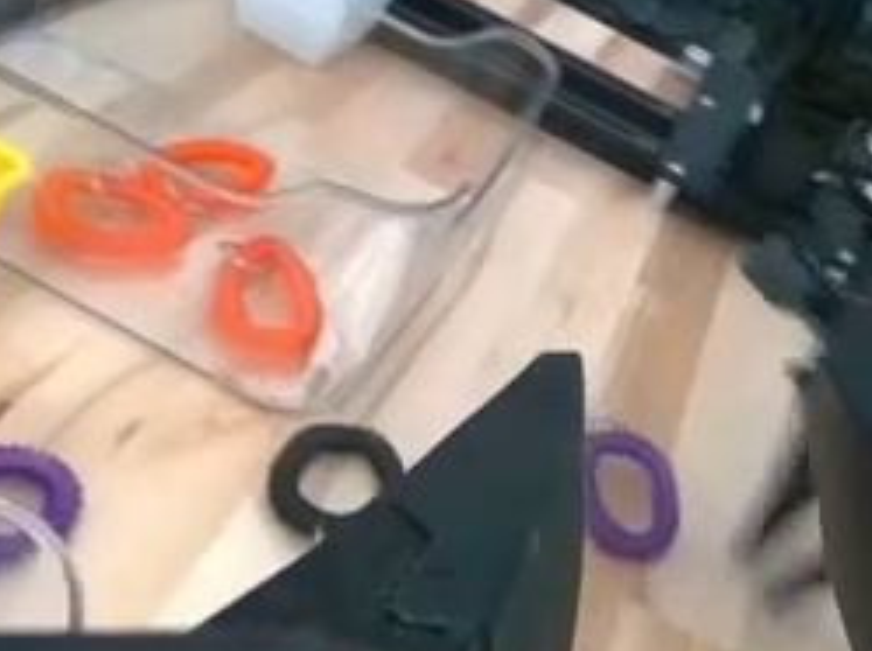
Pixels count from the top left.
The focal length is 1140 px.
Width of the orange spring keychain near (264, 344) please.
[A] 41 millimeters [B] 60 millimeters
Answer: [A]
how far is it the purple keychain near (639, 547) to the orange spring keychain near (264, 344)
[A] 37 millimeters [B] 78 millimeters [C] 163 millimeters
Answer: [C]
